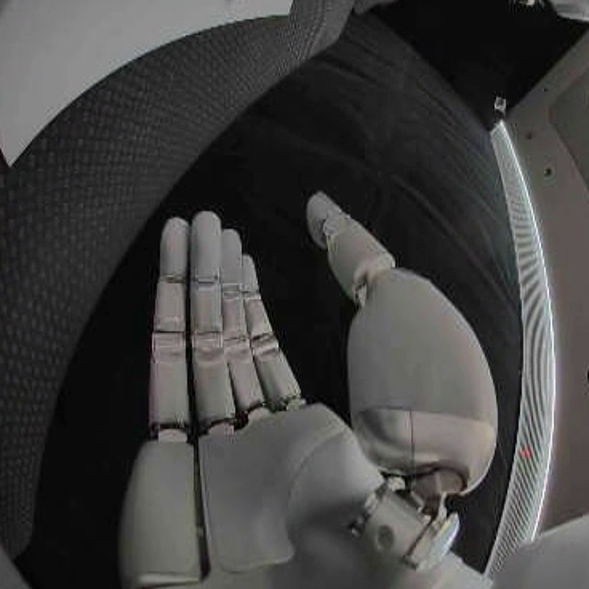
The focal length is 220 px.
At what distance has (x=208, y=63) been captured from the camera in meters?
0.186

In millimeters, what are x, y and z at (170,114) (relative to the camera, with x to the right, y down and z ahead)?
(-140, -157, 184)

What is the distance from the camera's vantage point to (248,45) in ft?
0.739

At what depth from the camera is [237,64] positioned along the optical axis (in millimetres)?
234

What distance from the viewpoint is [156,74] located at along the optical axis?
0.134m

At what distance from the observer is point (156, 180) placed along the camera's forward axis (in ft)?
0.735

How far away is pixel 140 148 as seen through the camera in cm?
16.9

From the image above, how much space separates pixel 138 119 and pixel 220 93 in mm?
144

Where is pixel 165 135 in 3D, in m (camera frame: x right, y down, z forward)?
(-0.150, -0.144, 0.197)

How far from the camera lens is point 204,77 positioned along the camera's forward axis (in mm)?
196

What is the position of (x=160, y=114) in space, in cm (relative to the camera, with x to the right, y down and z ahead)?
(-14.3, -14.8, 17.1)

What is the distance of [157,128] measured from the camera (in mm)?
179

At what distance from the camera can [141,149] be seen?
17.3 cm
